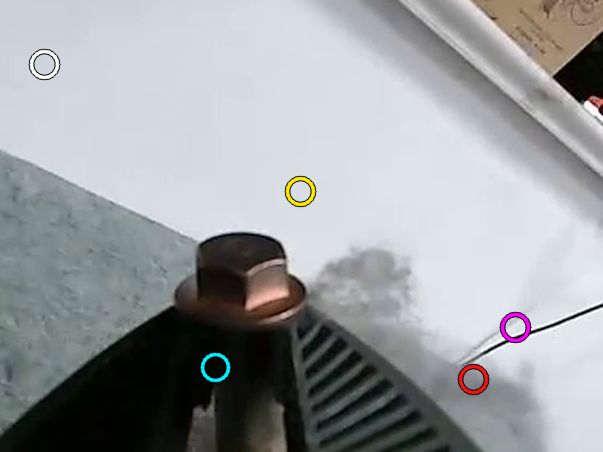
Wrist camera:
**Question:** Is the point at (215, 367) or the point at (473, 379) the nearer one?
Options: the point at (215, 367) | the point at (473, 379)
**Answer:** the point at (215, 367)

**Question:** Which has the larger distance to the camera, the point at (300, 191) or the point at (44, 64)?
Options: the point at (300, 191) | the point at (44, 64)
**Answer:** the point at (300, 191)

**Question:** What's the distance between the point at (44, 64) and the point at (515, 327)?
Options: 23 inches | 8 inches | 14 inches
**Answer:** 23 inches

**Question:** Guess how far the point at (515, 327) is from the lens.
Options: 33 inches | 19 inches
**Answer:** 33 inches

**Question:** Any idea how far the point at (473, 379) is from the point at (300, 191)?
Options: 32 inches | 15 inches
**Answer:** 15 inches

